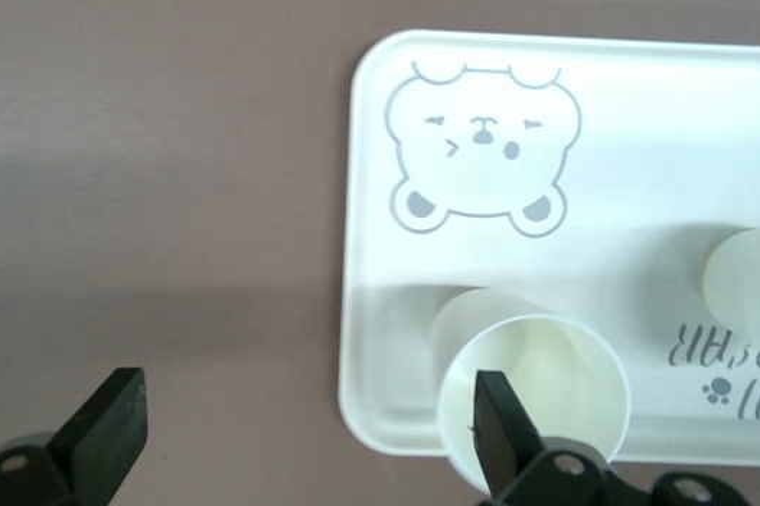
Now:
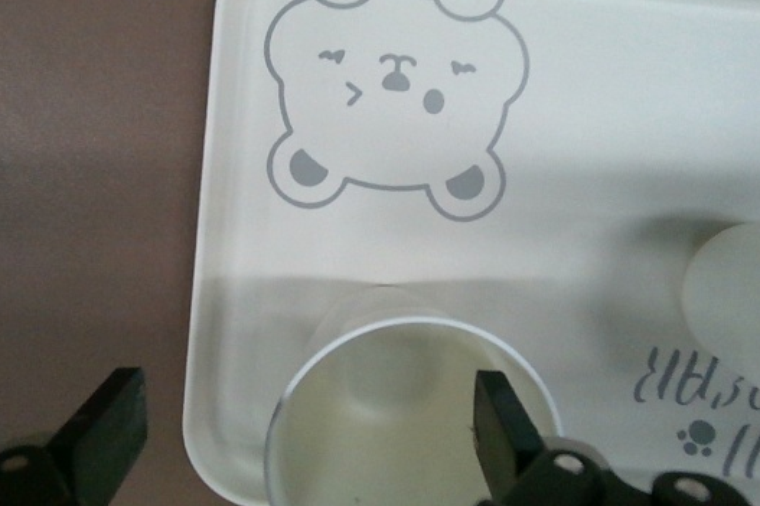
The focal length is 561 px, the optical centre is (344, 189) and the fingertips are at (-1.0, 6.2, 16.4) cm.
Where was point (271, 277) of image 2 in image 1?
[398, 285]
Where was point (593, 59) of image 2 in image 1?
[629, 112]
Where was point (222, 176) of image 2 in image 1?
[360, 214]
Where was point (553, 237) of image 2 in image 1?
[603, 246]
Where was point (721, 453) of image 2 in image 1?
[736, 401]
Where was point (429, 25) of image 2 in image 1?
[506, 93]
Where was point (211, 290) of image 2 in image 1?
[355, 297]
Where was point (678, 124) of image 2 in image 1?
[695, 158]
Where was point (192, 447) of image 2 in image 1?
[349, 409]
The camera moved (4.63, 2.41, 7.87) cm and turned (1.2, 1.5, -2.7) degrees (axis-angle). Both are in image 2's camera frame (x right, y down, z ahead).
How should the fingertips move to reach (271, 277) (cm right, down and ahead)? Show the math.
In image 1: (398, 285)
Lens distortion: small
Without the rotation = (398, 285) rotated by (-1.2, -1.5, 2.7) degrees = (379, 299)
Parallax in x = 379 − 271 = 108 px
Pixels from centre = 379 − 344 = 35 px
Depth = (focal length × move right − pixels from centre × move ahead) ÷ parallax = (561 × 4.63 − 35 × 7.87) ÷ 108 = (2597.43 − 275.45) ÷ 108 = 2321.98 ÷ 108 = 21.5 cm
Right of the camera = (x − centre x) × depth ÷ focal length = (271 − 344) × 21.5 ÷ 561 = -2.8 cm
Down from the camera = (y − centre y) × depth ÷ focal length = (277 − 189) × 21.5 ÷ 561 = 3.4 cm
Offset = (right, down, depth) − fingertips = (-2.8, 3.4, 21.5) − (-1.0, 6.2, 16.4) = (-1.8, -2.8, 5.1) cm
Would closing now pinch that exact spot? no
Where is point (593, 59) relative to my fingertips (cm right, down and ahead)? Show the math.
In image 1: (629, 112)
Lens distortion: small
Without the rotation = (629, 112) rotated by (-1.2, -1.5, 2.7) degrees = (613, 138)
Parallax in y = 138 − 59 = 79 px
Pixels from centre = 138 − 189 = -51 px
Depth = (focal length × move down − pixels from centre × move ahead) ÷ parallax = (561 × 2.41 − (-51) × 7.87) ÷ 79 = (1352.01 − (-401.37)) ÷ 79 = 1753.38 ÷ 79 = 22.2 cm
Right of the camera = (x − centre x) × depth ÷ focal length = (593 − 344) × 22.2 ÷ 561 = 9.9 cm
Down from the camera = (y − centre y) × depth ÷ focal length = (59 − 189) × 22.2 ÷ 561 = -5.1 cm
Offset = (right, down, depth) − fingertips = (9.9, -5.1, 22.2) − (-1.0, 6.2, 16.4) = (10.9, -11.3, 5.8) cm
Would closing now pinch that exact spot? no
